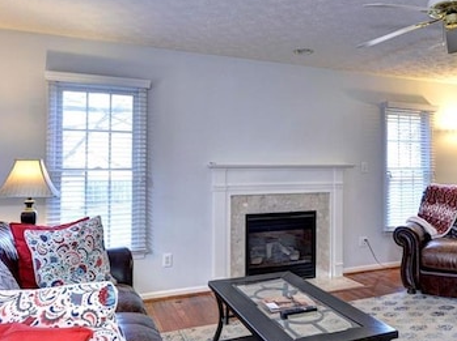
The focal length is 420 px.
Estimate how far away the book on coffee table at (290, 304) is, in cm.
236.3
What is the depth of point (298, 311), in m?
2.252
